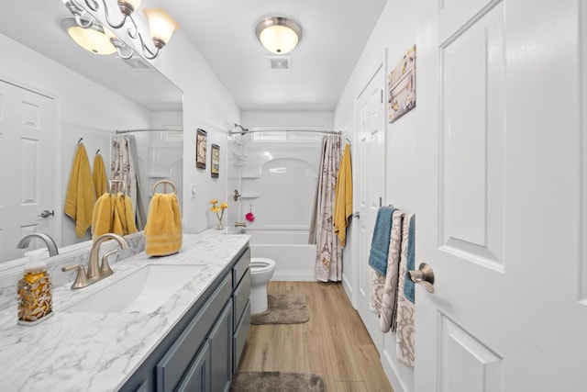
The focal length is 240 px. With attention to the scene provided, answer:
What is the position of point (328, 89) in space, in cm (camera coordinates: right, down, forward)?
(45, -134, 297)

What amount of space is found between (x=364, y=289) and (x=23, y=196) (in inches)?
85.9

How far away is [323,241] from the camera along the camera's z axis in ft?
9.97

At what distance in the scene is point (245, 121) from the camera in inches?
151

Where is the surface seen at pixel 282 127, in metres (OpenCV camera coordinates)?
(-0.19, -1.12, 3.82)

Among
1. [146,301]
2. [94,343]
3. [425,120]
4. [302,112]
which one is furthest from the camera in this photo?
[302,112]

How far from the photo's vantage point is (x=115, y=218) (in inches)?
47.4

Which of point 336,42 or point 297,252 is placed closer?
point 336,42

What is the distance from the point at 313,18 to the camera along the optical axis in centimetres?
173

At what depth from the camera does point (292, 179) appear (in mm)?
4086

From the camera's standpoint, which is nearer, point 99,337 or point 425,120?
point 99,337

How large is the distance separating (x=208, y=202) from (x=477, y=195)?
7.33 feet

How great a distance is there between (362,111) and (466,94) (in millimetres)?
1661

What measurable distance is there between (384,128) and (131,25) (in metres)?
1.64

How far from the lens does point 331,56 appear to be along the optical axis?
224 cm

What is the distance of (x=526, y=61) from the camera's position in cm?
44

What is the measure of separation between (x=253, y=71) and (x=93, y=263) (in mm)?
2255

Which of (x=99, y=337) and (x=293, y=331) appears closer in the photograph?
(x=99, y=337)

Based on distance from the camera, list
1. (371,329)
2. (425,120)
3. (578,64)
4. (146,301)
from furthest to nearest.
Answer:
(371,329) > (146,301) > (425,120) > (578,64)

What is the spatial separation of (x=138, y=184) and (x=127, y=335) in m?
0.99

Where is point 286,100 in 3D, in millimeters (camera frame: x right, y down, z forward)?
(-98, -1358, 3350)

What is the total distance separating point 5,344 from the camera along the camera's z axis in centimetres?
59

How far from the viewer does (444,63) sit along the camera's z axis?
2.21ft
